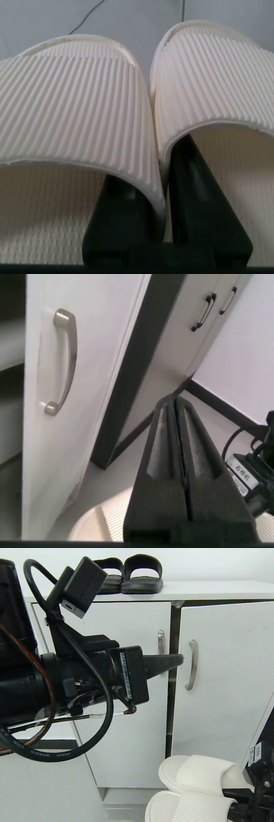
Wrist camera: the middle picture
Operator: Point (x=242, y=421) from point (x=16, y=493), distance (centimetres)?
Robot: About 115.1 centimetres apart.
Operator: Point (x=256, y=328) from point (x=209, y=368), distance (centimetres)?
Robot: About 31.1 centimetres apart.
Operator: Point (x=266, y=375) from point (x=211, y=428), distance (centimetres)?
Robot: About 37.9 centimetres apart.
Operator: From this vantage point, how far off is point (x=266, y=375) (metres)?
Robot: I'd estimate 1.186 metres.
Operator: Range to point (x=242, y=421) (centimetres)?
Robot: Roughly 136.0 centimetres from the viewpoint.
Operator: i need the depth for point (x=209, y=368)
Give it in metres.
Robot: 1.332 metres or so.
